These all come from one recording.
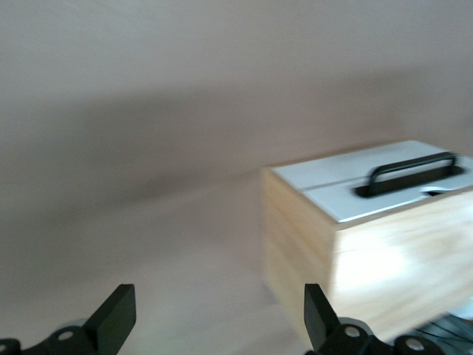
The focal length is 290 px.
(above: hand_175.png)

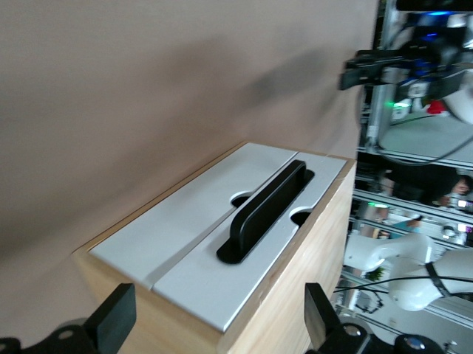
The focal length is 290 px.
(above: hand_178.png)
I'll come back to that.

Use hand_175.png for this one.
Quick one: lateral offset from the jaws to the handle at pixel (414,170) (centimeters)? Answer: 26.1 cm right
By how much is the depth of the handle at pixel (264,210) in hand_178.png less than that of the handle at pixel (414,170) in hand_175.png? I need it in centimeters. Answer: 8.0 cm
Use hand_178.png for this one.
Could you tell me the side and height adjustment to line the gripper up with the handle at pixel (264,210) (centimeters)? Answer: 4.0 cm right, then 1.3 cm up
